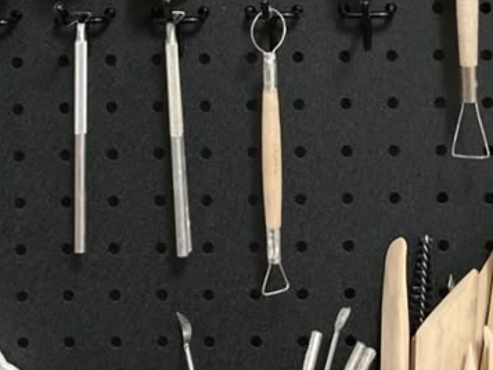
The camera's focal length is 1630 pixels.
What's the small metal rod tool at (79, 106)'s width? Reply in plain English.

The estimated width of the small metal rod tool at (79, 106) is 0.006 meters.

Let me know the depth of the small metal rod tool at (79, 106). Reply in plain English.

The camera depth at the small metal rod tool at (79, 106) is 0.887 meters.

